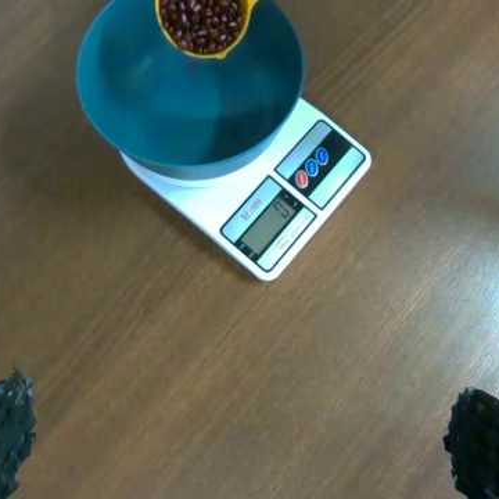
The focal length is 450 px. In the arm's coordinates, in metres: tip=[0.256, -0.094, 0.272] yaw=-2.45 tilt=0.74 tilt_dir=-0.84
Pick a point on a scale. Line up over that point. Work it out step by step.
Scale: at (262, 207)
Where the gripper would land: (257, 390)
Offset right in the image ~ 0.004 m
Offset up in the image ~ 0.152 m
Image right, in the arm's axes = (cos(yaw), sin(yaw)) = (cos(-2.45), sin(-2.45)) = (-0.770, -0.638)
Image up, in the arm's axes = (-sin(yaw), cos(yaw)) = (0.638, -0.770)
Move = offset right * image right + offset up * image up = 0.004 * (-0.770, -0.638) + 0.152 * (0.638, -0.770) = (0.094, -0.120) m
New position = tip + move = (0.256, -0.094) + (0.094, -0.120) = (0.350, -0.214) m
Distance to move = sqrt(0.094**2 + (-0.120)**2) = 0.152 m
Lined up before moving (within 0.02 m)? 0.152 >= 0.02, so no
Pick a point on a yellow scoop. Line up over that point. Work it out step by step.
Yellow scoop: at (215, 56)
Where the gripper would land: (257, 390)
Offset right in the image ~ -0.029 m
Offset up in the image ~ 0.227 m
Image right, in the arm's axes = (cos(yaw), sin(yaw)) = (cos(-2.45), sin(-2.45)) = (-0.770, -0.638)
Image up, in the arm's axes = (-sin(yaw), cos(yaw)) = (0.638, -0.770)
Move = offset right * image right + offset up * image up = -0.029 * (-0.770, -0.638) + 0.227 * (0.638, -0.770) = (0.167, -0.156) m
New position = tip + move = (0.256, -0.094) + (0.167, -0.156) = (0.423, -0.250) m
Distance to move = sqrt(0.167**2 + (-0.156)**2) = 0.229 m
Lined up before moving (within 0.02 m)? 0.229 >= 0.02, so no
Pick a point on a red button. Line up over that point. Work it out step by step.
Red button: at (301, 179)
Where the gripper would land: (257, 390)
Offset right in the image ~ 0.038 m
Offset up in the image ~ 0.179 m
Image right, in the arm's axes = (cos(yaw), sin(yaw)) = (cos(-2.45), sin(-2.45)) = (-0.770, -0.638)
Image up, in the arm's axes = (-sin(yaw), cos(yaw)) = (0.638, -0.770)
Move = offset right * image right + offset up * image up = 0.038 * (-0.770, -0.638) + 0.179 * (0.638, -0.770) = (0.085, -0.162) m
New position = tip + move = (0.256, -0.094) + (0.085, -0.162) = (0.341, -0.256) m
Distance to move = sqrt(0.085**2 + (-0.162)**2) = 0.183 m
Lined up before moving (within 0.02 m)? 0.183 >= 0.02, so no
